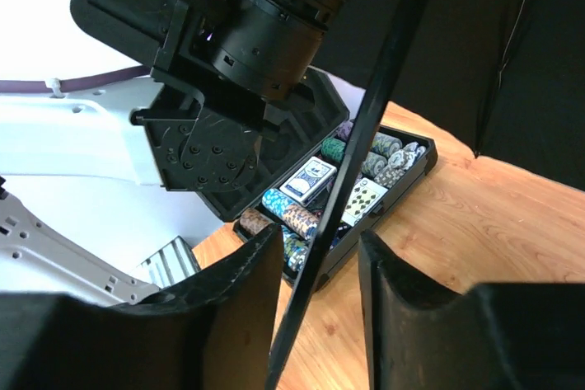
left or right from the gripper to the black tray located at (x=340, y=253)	right
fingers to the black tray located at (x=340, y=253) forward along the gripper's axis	181 mm
